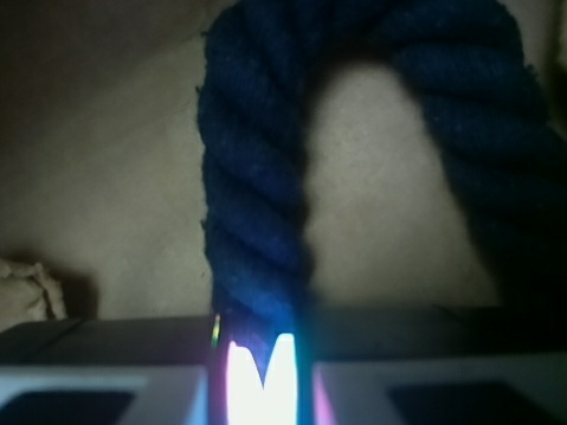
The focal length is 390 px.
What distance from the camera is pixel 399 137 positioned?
0.074m

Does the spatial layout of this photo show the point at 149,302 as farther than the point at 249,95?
Yes

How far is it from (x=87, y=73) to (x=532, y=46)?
81 millimetres

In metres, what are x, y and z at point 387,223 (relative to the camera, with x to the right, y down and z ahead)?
(0.019, 0.002, 0.074)

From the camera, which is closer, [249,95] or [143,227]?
[249,95]

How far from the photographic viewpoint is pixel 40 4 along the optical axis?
67 mm

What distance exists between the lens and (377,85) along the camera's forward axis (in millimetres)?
73

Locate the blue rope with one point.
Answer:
[255,212]

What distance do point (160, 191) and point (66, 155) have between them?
0.067 feet

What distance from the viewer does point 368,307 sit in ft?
0.243

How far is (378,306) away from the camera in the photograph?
0.074m

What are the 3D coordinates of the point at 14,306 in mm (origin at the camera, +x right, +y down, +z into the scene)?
(-54, 19, 72)

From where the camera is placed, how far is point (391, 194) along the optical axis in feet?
0.243

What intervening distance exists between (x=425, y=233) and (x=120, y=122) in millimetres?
62

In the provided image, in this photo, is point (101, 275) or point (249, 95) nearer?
point (249, 95)

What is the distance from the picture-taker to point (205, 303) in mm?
75

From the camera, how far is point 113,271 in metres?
0.075

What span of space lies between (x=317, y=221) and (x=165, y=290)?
1.28 inches
